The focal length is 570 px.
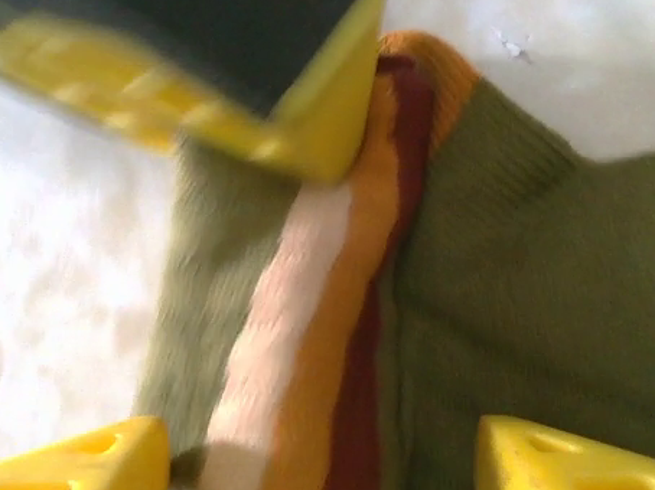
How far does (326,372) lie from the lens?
0.330 ft

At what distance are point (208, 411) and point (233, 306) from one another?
0.019 metres

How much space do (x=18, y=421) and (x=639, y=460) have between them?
146 millimetres

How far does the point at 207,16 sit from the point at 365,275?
0.055 metres

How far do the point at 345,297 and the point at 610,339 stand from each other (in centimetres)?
5.0

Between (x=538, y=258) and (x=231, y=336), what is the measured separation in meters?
0.062

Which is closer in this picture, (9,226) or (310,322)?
(310,322)

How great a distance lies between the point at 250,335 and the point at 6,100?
139mm

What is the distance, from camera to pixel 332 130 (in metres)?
0.101

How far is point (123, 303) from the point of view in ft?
0.489

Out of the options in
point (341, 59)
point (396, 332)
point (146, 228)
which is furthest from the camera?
point (146, 228)

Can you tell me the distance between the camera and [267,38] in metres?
0.082

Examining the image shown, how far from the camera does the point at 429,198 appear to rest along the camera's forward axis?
0.119 m

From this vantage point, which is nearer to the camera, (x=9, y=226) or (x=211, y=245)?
(x=211, y=245)

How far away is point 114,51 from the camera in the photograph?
0.070 metres

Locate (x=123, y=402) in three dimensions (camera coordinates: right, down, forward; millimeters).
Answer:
(-51, 40, 142)

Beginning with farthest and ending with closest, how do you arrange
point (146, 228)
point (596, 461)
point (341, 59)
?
point (146, 228), point (341, 59), point (596, 461)

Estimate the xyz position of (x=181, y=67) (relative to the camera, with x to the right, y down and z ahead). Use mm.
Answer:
(-19, -23, 73)

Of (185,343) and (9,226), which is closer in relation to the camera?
(185,343)

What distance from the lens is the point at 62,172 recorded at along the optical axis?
167 mm

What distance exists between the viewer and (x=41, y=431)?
0.483ft

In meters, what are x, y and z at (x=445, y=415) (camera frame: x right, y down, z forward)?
(0.023, 0.034, 0.113)

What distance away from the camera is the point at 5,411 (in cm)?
15.2
